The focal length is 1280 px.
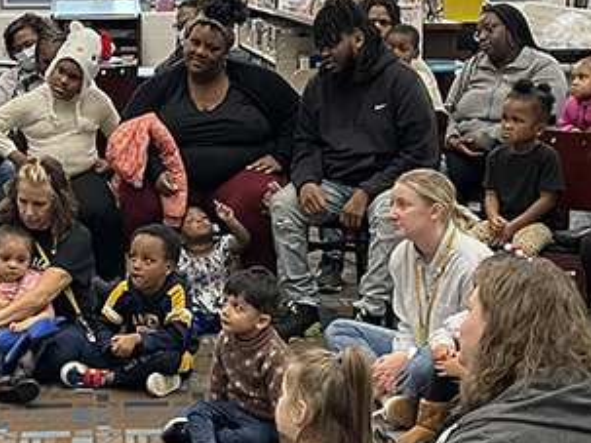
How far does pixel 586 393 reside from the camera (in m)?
1.97

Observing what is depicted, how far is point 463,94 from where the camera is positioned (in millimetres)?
5786

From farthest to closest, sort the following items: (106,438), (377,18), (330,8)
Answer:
(377,18)
(330,8)
(106,438)

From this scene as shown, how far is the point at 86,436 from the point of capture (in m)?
3.87

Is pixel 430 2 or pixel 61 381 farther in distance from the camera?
pixel 430 2

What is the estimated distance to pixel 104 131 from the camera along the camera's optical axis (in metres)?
5.41

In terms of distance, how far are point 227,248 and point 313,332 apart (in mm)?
492

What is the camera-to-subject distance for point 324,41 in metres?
5.07

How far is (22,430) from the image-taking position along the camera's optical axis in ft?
12.8

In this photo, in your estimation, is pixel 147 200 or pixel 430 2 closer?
pixel 147 200

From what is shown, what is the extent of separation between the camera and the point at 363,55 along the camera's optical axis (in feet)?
16.6

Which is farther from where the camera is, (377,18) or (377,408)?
(377,18)

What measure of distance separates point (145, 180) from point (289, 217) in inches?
24.1

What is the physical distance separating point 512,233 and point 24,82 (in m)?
2.66

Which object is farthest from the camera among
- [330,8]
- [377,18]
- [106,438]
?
[377,18]

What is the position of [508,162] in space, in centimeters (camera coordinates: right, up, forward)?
(79, 22, 491)

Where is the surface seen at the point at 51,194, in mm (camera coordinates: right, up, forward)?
(-883, 98, 4578)

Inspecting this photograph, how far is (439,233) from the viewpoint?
391 cm

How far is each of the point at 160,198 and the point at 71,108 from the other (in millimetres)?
627

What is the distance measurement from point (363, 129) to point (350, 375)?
8.45 ft

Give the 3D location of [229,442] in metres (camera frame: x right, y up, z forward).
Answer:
(-0.19, -0.63, 3.68)

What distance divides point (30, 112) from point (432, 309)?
7.33 ft

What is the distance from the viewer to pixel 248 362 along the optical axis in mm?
3783
